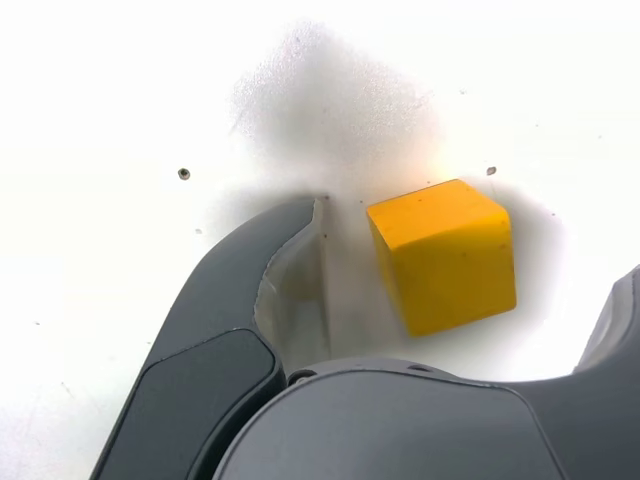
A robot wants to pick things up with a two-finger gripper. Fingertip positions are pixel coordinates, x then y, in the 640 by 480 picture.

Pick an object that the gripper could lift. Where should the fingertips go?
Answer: [[327, 262], [526, 225]]

